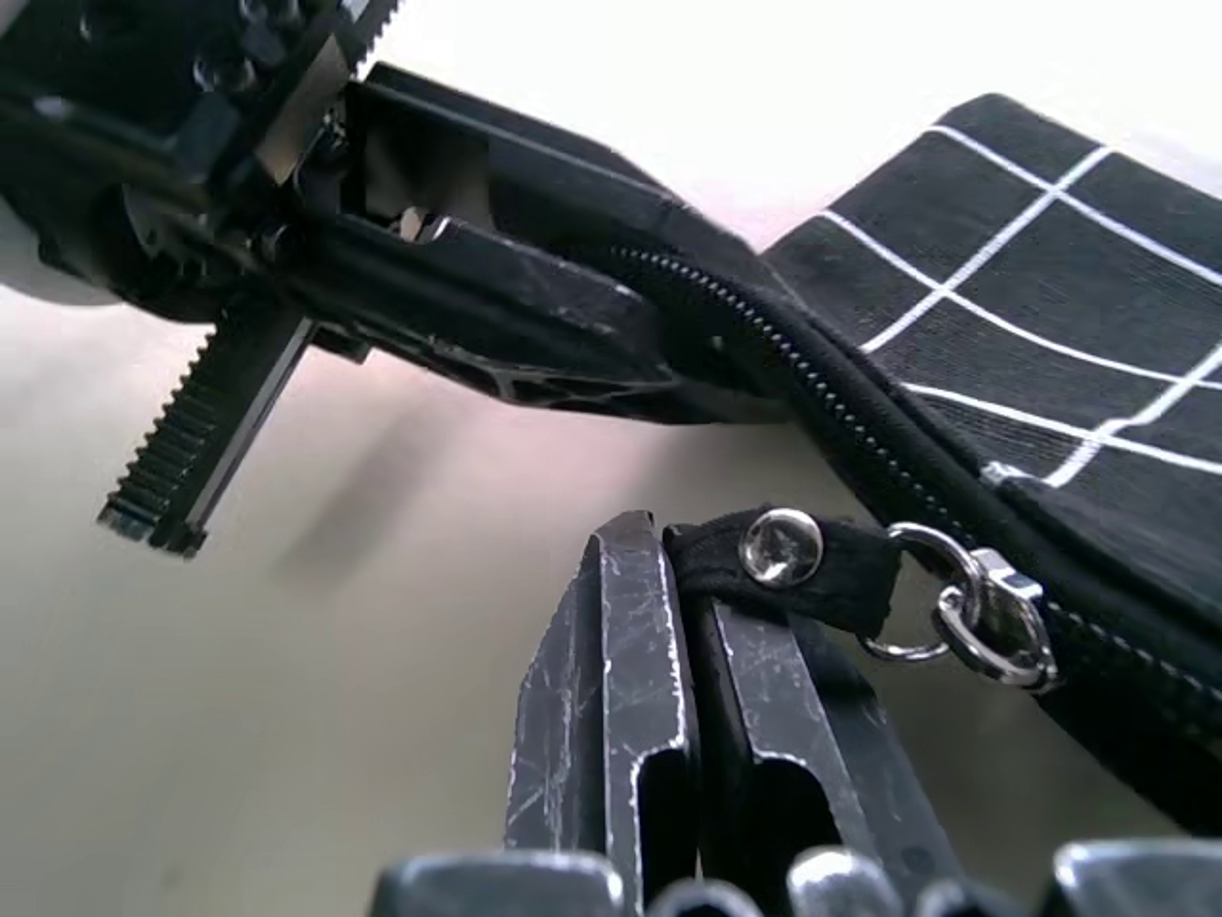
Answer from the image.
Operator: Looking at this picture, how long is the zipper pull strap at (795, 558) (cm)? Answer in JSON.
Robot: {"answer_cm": 2.4}
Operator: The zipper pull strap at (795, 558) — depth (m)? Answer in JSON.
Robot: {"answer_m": 0.072}
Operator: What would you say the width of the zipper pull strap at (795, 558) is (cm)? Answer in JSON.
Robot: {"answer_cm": 1.1}
